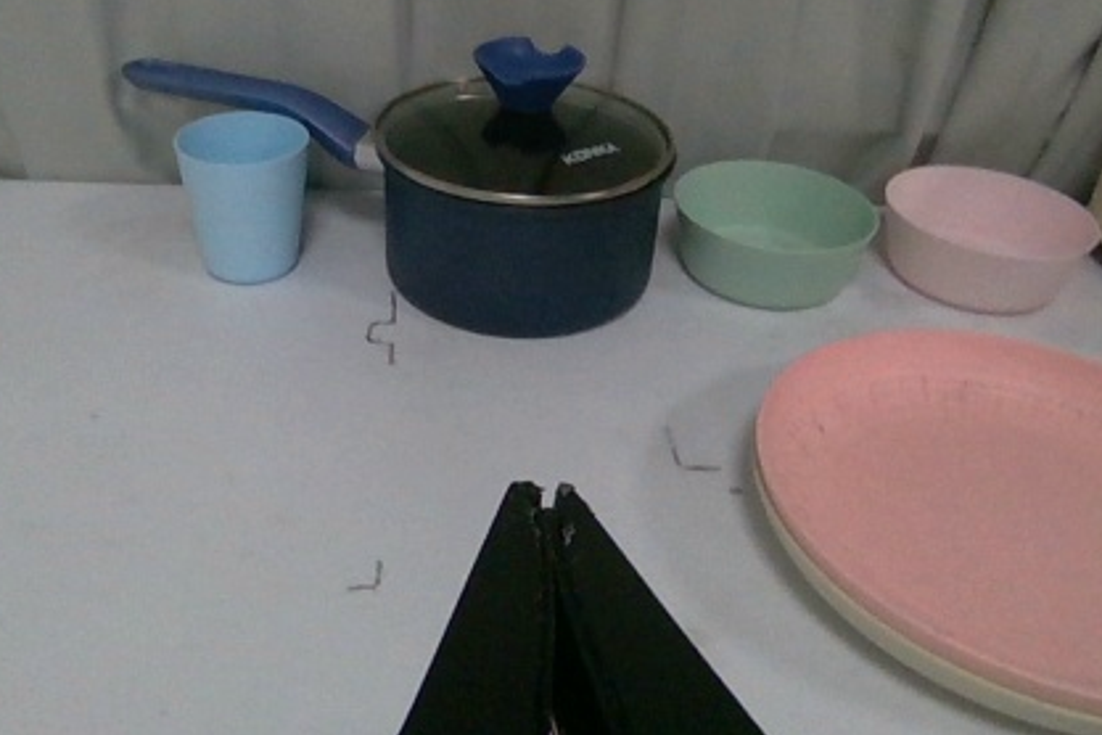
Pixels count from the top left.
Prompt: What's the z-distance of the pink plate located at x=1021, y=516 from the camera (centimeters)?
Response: approx. 45.7 cm

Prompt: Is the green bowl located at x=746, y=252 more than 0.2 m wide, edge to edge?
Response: no

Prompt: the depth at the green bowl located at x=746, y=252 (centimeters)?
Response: approx. 58.7 cm

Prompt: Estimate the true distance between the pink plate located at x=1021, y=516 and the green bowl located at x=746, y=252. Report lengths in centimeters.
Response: approx. 19.4 cm

